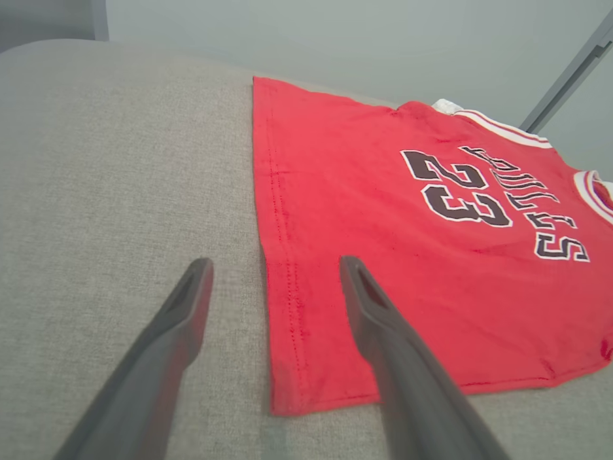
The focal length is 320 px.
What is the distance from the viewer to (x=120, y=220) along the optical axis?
0.180 meters

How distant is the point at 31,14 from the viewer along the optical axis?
125.3 centimetres

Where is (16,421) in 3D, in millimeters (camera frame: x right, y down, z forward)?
(-116, 77, 111)

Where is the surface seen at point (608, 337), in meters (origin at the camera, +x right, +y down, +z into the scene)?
(0.204, 0.073, 0.217)

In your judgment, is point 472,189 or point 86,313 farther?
point 472,189

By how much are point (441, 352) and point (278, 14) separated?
0.649 metres

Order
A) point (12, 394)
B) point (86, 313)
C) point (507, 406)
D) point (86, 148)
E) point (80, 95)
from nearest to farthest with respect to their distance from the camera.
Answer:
point (12, 394) → point (86, 313) → point (507, 406) → point (86, 148) → point (80, 95)

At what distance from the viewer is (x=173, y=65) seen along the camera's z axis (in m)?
0.333

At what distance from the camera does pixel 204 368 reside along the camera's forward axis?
0.470ft

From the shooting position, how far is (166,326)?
0.073 metres

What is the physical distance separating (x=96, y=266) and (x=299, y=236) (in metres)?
0.116

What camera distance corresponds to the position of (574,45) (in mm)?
687

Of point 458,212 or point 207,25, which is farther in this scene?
point 207,25

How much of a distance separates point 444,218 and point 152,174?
0.220 m

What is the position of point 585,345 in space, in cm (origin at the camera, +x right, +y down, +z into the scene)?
(18.1, 7.5, 21.0)

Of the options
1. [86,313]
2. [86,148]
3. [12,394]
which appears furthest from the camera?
[86,148]

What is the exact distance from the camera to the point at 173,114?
266 mm

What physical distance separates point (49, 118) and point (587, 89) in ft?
3.345

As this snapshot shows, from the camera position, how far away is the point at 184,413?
5.15 inches

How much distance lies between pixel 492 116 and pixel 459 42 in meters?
0.211

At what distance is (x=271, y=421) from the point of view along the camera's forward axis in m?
0.140

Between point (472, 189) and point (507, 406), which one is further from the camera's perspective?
point (472, 189)

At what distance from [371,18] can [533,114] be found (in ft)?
1.553
